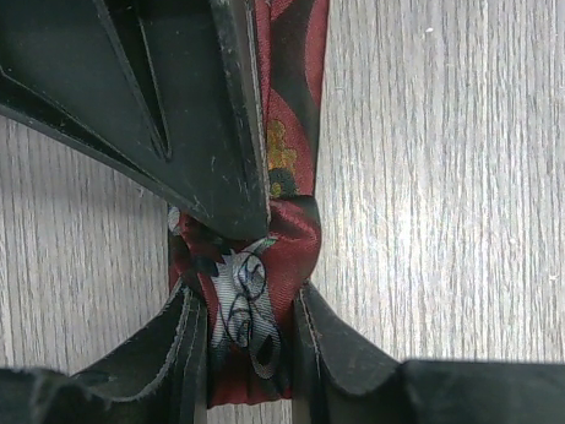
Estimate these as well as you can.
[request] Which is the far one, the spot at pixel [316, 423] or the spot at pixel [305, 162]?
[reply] The spot at pixel [305, 162].
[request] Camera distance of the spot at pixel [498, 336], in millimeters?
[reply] Roughly 164 millimeters.
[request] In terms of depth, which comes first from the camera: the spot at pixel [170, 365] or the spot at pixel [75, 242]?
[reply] The spot at pixel [170, 365].
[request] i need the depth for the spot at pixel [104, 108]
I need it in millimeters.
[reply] Roughly 109 millimeters.
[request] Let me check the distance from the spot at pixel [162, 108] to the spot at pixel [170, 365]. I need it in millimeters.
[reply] Roughly 57 millimeters.
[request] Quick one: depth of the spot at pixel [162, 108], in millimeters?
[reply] Roughly 107 millimeters.
